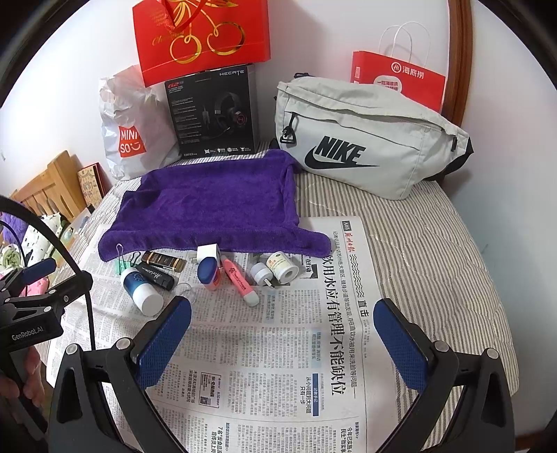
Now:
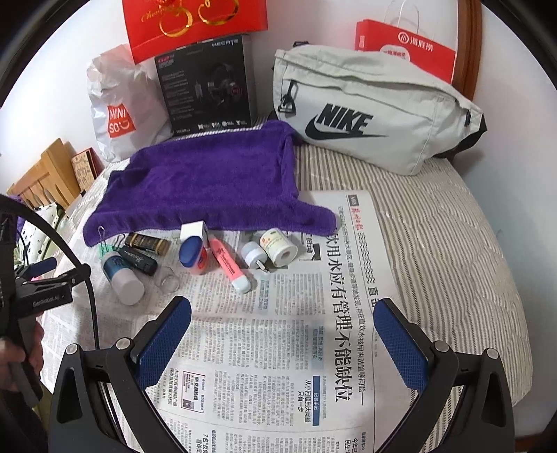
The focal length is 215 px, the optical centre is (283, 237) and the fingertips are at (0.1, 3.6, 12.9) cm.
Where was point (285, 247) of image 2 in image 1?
[289, 267]
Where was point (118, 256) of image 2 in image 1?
[138, 272]
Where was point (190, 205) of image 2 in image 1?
[203, 229]
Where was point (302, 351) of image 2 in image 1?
[303, 353]
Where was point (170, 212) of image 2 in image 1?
[185, 234]
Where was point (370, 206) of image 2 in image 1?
[361, 230]
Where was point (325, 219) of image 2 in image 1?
[321, 243]
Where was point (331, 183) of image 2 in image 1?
[327, 210]
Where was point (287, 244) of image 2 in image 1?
[290, 264]
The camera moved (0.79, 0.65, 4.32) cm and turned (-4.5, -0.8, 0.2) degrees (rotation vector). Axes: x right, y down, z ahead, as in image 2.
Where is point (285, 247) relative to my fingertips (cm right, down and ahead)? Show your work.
Same point in image 1: (289, 267)
Lens distortion: small
Without the rotation = (289, 267) rotated by (4.5, 0.8, -0.2) degrees = (292, 250)
Parallax in x = 292 − 285 = 7 px, too small to triangulate
Depth ≈ 21.3 cm
Right of the camera = (x − centre x) × depth ÷ focal length = (285 − 283) × 21.3 ÷ 215 = 0.2 cm
Down from the camera = (y − centre y) × depth ÷ focal length = (247 − 237) × 21.3 ÷ 215 = 1.0 cm
From the fingertips = (right, down, depth) − fingertips = (0.2, 1.0, 21.3) − (0.1, 3.6, 12.9) = (0.1, -2.6, 8.4) cm
Is that point where the fingertips would close? no
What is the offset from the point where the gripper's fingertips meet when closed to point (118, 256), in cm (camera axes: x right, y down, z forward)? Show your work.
Same point in image 1: (138, 272)
Lens distortion: too large to triangulate
Depth ≈ 21.3 cm
Right of the camera ≈ -20.8 cm
Down from the camera ≈ 2.4 cm
From the fingertips = (right, down, depth) − fingertips = (-20.8, 2.4, 21.3) − (0.1, 3.6, 12.9) = (-20.9, -1.2, 8.4) cm
Is that point where the fingertips would close? no
